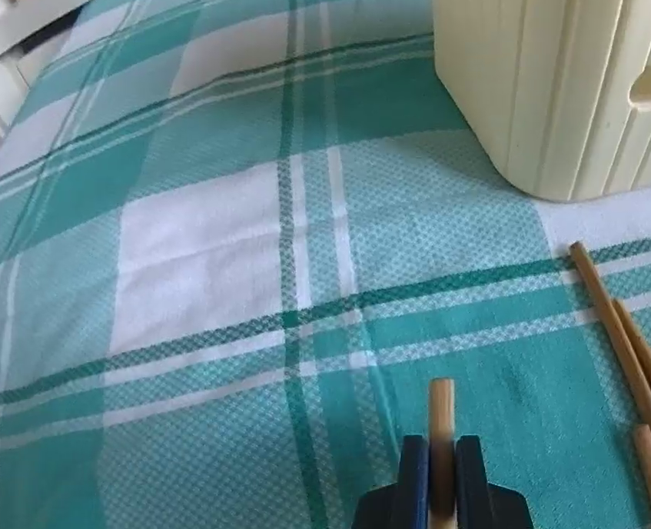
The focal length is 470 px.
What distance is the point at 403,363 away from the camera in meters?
0.149

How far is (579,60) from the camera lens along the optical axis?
0.118 metres

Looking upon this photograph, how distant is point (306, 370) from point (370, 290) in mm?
36

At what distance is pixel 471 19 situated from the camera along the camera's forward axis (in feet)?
0.530

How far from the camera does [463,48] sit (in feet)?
0.591

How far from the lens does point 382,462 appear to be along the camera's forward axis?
13.2cm

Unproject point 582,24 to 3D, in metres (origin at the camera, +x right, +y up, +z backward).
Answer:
(0.068, 0.072, -0.109)

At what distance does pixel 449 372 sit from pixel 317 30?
24.0 cm

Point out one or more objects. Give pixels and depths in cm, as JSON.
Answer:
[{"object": "cream ribbed utensil holder", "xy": [602, 50], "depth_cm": 11.2}, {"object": "wooden chopstick", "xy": [440, 411], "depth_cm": 12.4}]

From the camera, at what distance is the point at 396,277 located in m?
0.167

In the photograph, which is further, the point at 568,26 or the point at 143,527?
the point at 143,527

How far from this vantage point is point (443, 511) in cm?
10.2

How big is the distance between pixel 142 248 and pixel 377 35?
0.181 metres

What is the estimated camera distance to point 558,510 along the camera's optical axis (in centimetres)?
11.1

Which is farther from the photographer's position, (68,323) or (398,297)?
(68,323)

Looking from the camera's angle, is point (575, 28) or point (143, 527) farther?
point (143, 527)

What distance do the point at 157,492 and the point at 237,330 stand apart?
6.5 cm

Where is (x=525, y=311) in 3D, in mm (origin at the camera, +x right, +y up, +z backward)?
(67, -15, -149)
